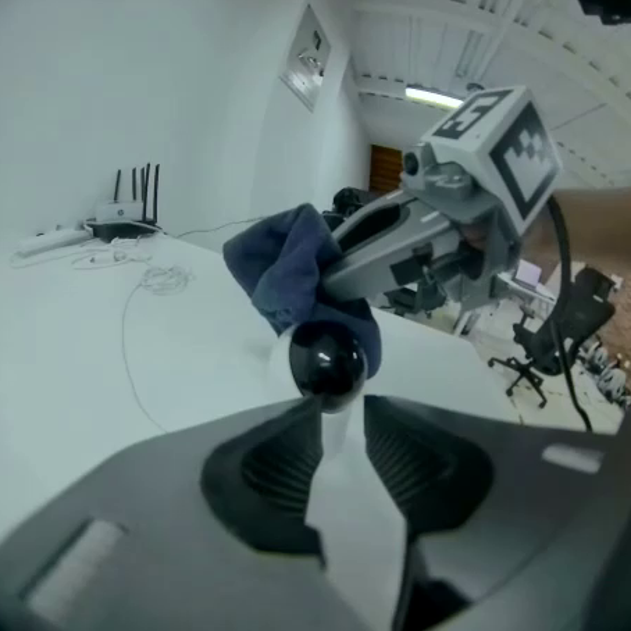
how far the glossy black ball at (327, 357) from the cloth at (280, 274)
(A) 3 in
(B) 2 in
(C) 5 in
(D) 7 in

B

Looking at the glossy black ball at (327, 357), how wide is it?
(A) 2 in
(B) 4 in

A

How far away does the cloth at (280, 274) sit from the point where this was shot?
(A) 2 in
(B) 4 in

B

